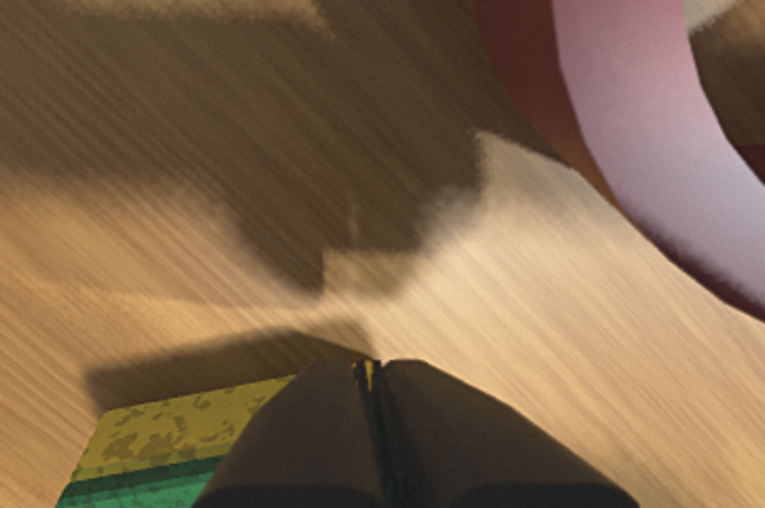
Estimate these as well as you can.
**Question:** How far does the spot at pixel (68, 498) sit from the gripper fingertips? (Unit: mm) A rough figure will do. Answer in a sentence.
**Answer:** From the fingertips, the distance to the spot at pixel (68, 498) comes to 57 mm.

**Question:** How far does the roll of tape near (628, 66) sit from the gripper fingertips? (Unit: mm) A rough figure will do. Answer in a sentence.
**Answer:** From the fingertips, the distance to the roll of tape near (628, 66) comes to 66 mm.

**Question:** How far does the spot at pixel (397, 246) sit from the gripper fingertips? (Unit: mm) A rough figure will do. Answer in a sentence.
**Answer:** From the fingertips, the distance to the spot at pixel (397, 246) comes to 30 mm.

